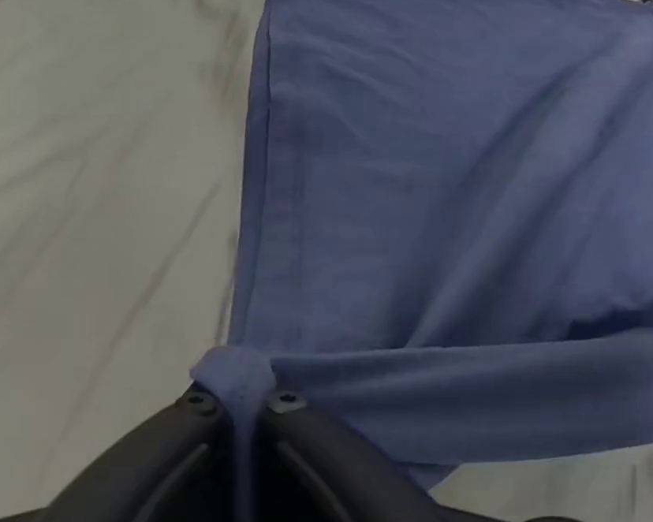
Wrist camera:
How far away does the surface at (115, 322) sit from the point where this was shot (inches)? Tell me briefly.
About 7.6in from the camera.

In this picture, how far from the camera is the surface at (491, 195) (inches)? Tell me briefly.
I'd estimate 8.7in.

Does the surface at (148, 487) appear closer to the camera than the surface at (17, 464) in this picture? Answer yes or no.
Yes.

